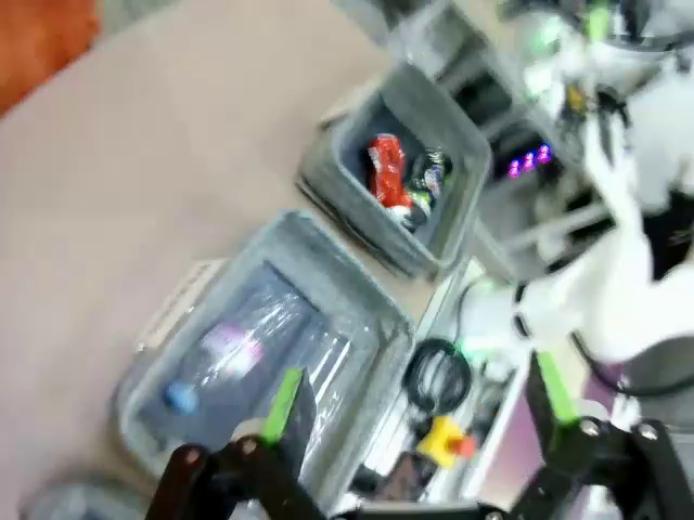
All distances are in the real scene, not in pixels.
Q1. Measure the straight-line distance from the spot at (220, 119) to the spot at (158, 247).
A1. 189 millimetres.

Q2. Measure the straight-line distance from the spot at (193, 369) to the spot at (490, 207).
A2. 1780 millimetres.

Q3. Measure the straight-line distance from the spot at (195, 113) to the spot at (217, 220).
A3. 149 millimetres.

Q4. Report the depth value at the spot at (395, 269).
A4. 549 millimetres.

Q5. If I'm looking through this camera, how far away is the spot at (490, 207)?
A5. 1874 millimetres.

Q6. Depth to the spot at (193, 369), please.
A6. 383 millimetres.

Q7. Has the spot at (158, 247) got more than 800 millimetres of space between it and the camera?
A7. No.

